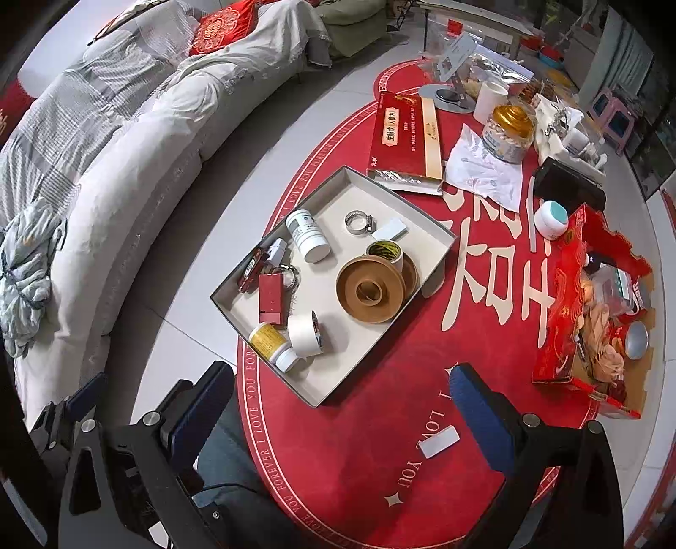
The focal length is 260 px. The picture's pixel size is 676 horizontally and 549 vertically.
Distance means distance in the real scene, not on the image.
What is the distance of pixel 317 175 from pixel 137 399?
1043 millimetres

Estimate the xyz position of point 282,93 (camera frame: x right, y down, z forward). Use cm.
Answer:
(-33.7, -112.5, 117.1)

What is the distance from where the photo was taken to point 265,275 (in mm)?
328

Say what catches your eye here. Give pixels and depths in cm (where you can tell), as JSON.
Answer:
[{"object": "large brown tape roll", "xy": [370, 290], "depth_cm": 29.9}, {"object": "metal clamp ring", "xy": [358, 223]}, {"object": "white tape roll", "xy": [305, 335], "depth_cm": 27.4}, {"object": "yellow-labelled bottle", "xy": [271, 344], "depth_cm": 28.9}, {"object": "small white tag", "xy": [440, 441], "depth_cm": 26.1}, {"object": "white bottle", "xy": [307, 236], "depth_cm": 32.4}]

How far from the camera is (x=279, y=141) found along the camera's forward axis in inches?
40.62

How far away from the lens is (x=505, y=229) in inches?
13.78

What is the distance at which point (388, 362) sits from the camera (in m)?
0.31

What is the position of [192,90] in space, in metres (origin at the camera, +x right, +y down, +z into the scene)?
(-0.533, -0.712, 0.617)

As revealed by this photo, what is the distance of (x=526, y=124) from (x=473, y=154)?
130 millimetres

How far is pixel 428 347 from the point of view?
1.015 ft

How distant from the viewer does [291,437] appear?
28.9 cm

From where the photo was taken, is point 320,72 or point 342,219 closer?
point 342,219

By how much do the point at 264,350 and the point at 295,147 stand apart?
100.2 centimetres

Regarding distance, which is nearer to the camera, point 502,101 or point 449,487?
point 449,487

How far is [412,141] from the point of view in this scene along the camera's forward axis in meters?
0.39

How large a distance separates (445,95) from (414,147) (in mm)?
264

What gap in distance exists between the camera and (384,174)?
37.4 centimetres

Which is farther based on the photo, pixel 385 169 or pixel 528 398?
pixel 385 169
